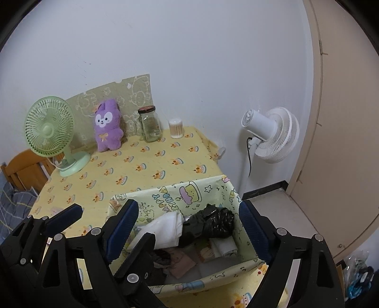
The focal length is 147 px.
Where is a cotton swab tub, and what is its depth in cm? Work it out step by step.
Position in the image: (176, 128)
Endpoints: (174, 118), (178, 138)
Size in the image = √((178 - 174)² + (138 - 118)²) = 20 px
Actual size ≈ 8.4 cm
Distance = focal length · actual size / size in the image = 147 · 8.4 / 20 = 61.7 cm
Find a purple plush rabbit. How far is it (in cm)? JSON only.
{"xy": [108, 129], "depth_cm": 53.1}
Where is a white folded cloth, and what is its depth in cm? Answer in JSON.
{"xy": [163, 230], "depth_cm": 18.8}
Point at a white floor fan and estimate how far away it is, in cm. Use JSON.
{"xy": [272, 135], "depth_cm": 58.2}
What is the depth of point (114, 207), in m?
0.202
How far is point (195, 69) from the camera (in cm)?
56.2
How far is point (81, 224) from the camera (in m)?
0.269
